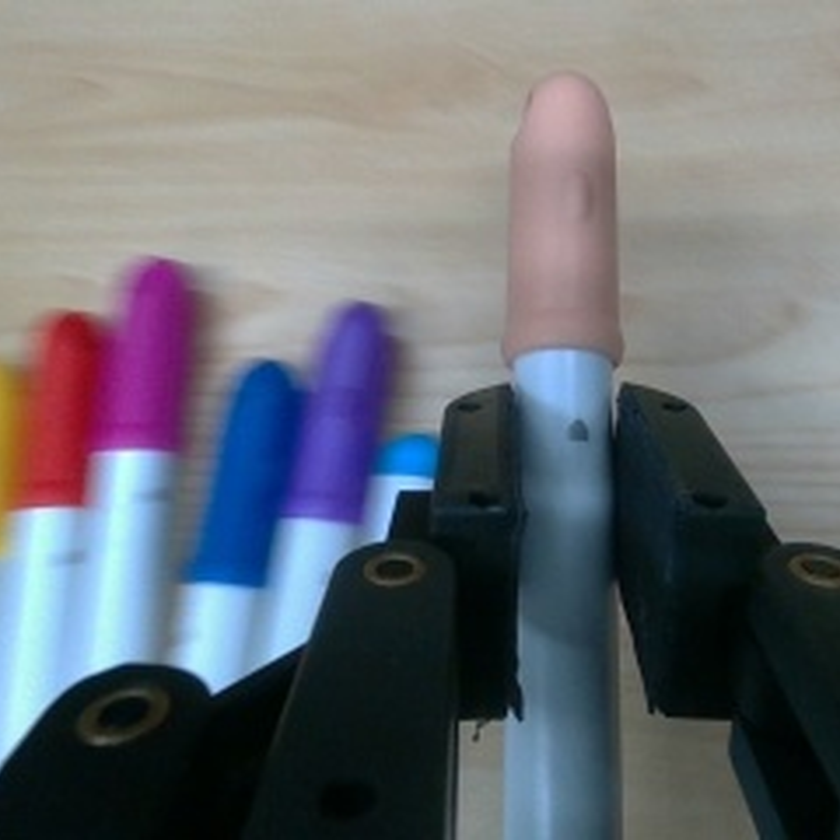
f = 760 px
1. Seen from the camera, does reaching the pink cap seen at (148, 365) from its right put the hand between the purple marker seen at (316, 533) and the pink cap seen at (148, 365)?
Yes.
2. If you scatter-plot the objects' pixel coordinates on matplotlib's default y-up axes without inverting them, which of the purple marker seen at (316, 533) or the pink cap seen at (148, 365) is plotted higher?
The purple marker.
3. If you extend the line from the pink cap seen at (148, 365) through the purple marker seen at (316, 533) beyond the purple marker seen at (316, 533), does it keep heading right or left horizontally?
Right.
